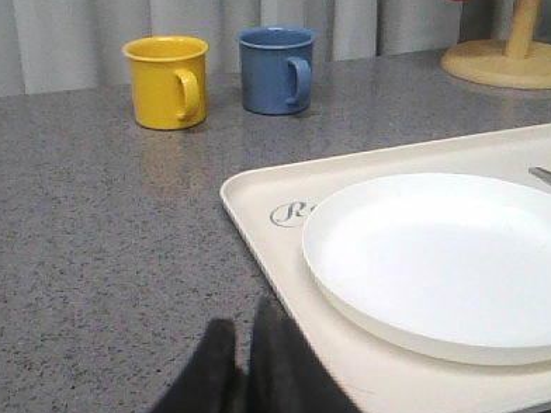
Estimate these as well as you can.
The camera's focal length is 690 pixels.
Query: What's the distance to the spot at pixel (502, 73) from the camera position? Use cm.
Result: 72.2
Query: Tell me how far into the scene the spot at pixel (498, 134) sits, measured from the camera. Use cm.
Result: 57.5
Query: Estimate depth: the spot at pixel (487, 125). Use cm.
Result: 62.4
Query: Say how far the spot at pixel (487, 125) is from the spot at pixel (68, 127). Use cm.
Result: 38.1
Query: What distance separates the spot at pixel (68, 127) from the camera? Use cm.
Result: 63.6
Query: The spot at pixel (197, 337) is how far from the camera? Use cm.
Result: 36.3
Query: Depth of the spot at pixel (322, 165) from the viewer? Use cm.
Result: 52.8
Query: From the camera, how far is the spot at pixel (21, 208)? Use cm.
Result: 49.2
